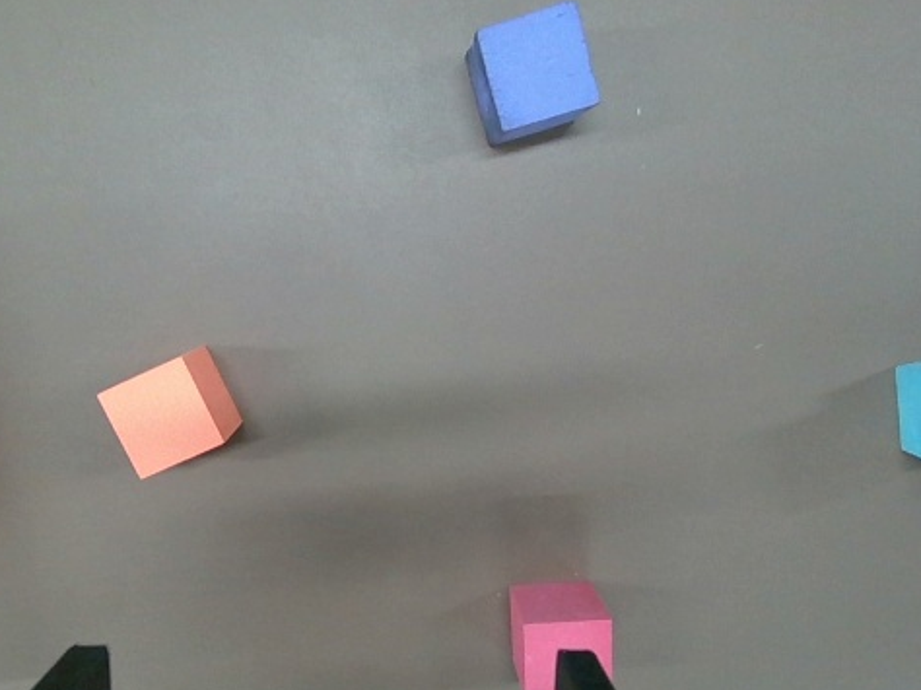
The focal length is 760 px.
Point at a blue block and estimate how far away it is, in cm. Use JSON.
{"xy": [529, 70], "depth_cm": 42.8}
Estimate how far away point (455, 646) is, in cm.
55.7
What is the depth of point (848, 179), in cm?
49.5
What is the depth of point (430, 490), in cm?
53.5
